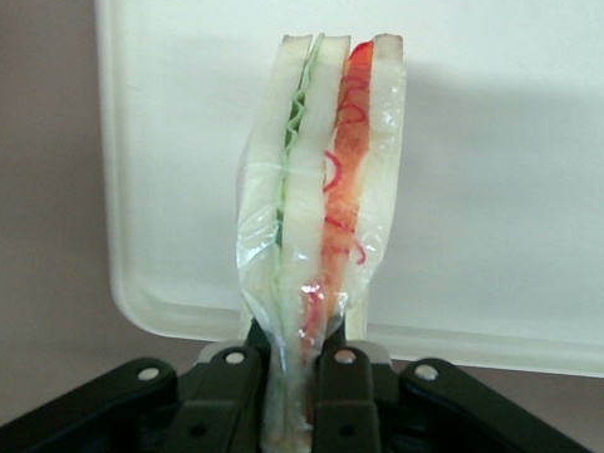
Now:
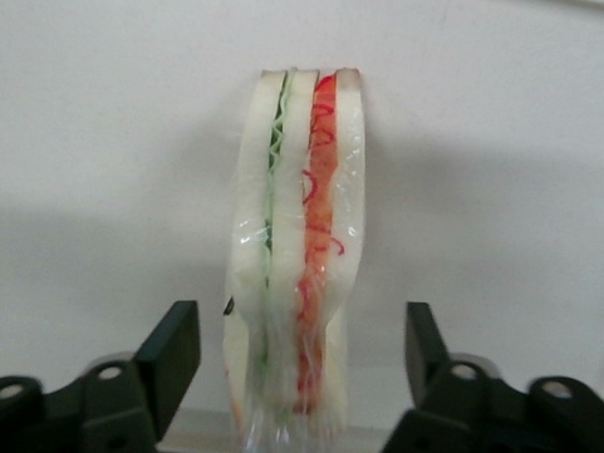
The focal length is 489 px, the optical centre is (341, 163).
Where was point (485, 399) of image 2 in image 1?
on the gripper
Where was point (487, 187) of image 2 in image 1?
[588, 128]
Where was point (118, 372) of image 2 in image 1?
on the gripper
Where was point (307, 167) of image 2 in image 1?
moved
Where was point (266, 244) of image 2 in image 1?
moved
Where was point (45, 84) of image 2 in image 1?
[214, 55]
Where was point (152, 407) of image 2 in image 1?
on the gripper
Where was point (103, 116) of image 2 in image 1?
[261, 80]
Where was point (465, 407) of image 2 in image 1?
on the gripper
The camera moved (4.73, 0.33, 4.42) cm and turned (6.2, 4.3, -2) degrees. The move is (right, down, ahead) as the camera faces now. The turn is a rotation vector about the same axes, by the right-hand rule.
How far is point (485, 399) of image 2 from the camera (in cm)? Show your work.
In image 1: it moves with the camera, so can't triangulate
Depth by eye: about 10.3 cm
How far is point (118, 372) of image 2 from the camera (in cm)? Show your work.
In image 1: it moves with the camera, so can't triangulate
Depth by eye: about 11.1 cm
